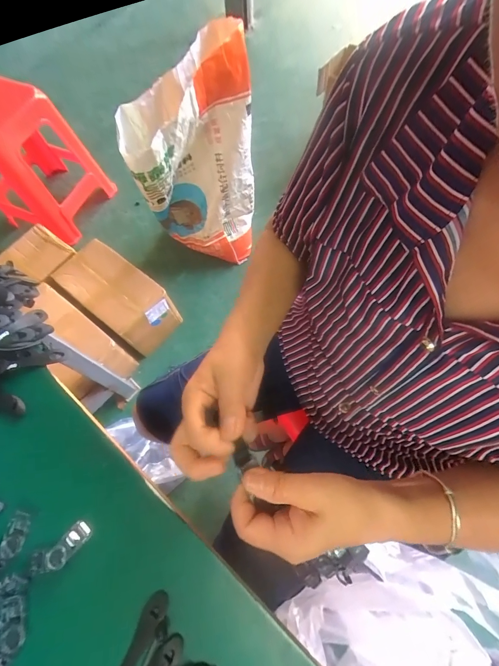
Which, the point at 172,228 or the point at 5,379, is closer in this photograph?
the point at 5,379

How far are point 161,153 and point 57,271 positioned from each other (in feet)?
2.026

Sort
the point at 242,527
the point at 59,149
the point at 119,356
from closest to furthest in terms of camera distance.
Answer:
the point at 242,527 → the point at 119,356 → the point at 59,149

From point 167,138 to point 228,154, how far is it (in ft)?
0.826

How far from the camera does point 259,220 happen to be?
4.696 feet

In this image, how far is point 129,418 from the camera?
3.516 feet

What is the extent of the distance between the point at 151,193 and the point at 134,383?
0.659 metres

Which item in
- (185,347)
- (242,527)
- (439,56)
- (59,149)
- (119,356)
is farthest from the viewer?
(59,149)

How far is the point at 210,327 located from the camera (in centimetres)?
127.0

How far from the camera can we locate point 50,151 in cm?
178.7

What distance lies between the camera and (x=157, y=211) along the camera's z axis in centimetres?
110.1

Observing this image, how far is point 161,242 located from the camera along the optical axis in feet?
4.633

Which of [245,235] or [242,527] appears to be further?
[245,235]

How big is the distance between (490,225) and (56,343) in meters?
0.853

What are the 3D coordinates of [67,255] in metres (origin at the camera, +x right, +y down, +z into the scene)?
(-0.689, -0.294, 1.205)

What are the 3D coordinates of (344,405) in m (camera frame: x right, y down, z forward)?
(0.110, 0.084, 0.370)

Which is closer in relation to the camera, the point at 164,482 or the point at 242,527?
the point at 242,527

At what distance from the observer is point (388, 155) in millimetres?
213

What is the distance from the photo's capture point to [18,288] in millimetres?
423

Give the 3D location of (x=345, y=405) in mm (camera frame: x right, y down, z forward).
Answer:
(111, 84, 370)

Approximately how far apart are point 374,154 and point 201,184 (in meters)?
0.990

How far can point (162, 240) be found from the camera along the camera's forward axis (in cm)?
141.4

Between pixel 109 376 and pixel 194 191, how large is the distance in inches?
27.61
